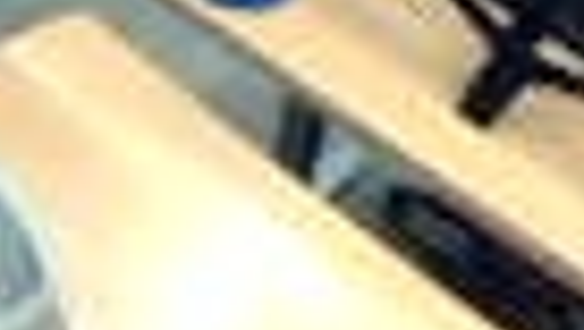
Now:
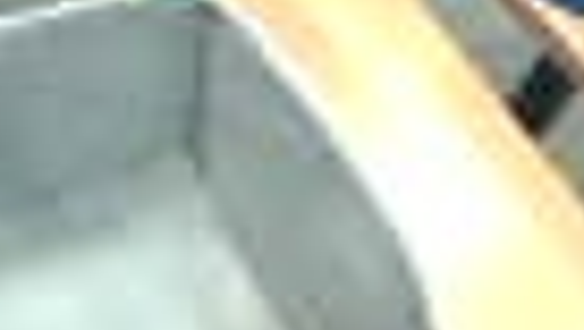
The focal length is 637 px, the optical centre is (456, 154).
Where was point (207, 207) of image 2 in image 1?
out of view
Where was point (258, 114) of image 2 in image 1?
out of view
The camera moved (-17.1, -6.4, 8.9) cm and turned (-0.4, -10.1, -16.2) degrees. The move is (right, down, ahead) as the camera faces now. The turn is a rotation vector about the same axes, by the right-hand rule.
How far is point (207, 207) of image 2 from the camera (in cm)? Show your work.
Same point in image 1: out of view, so can't triangulate
Depth by eye ≈ 41.1 cm
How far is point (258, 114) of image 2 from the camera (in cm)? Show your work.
Same point in image 1: out of view, so can't triangulate
Depth by eye ≈ 33.6 cm
